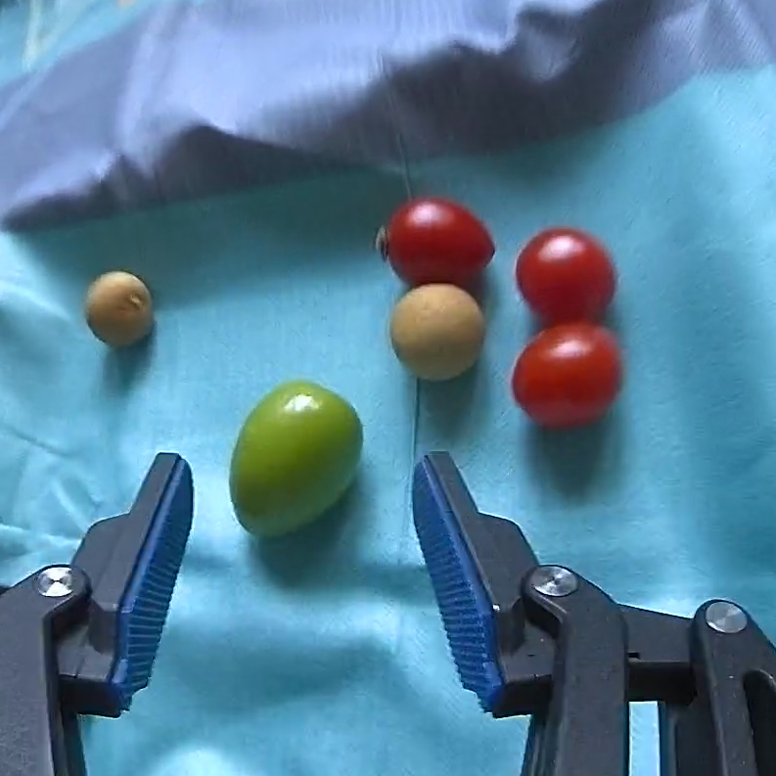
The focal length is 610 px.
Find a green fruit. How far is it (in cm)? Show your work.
Location: (296, 459)
Endpoints: (243, 424), (340, 500)
Size in pixels = sqrt((340 - 243)^2 + (500 - 424)^2) = 123 px
Real size ≈ 3.3 cm
Distance = focal length * real size / size in pixels = 610 * 3.3 / 123 = 16.4 cm
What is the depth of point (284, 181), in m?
0.203
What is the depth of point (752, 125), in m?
0.123
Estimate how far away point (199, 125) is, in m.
0.211
